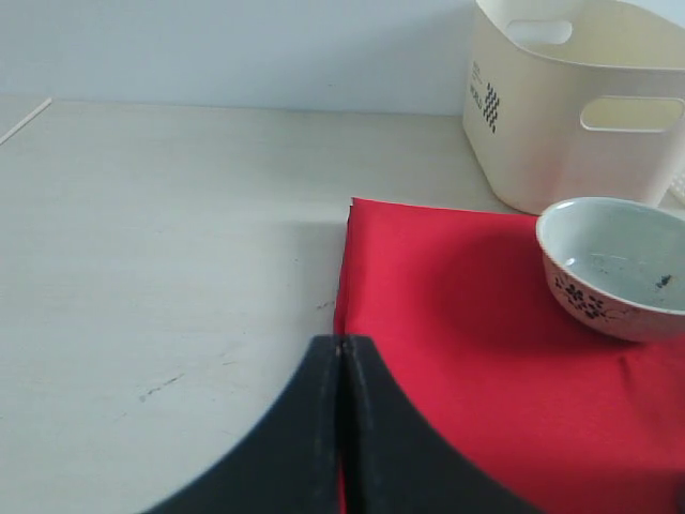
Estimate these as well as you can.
point-to-point distance the surface at (158, 269)–the bowl near (619, 267):
13.1 inches
farthest of the surface at (322, 184) and the bowl near (619, 267):
the surface at (322, 184)
the surface at (523, 184) depth from viewpoint:
18.3 inches
